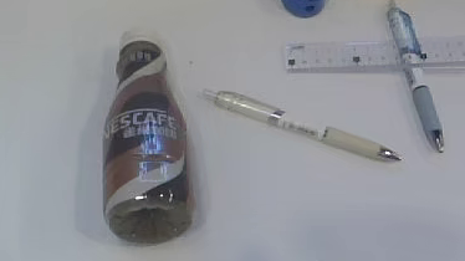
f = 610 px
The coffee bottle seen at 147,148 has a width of 0.055 m.
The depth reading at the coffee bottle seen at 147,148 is 0.375 m.
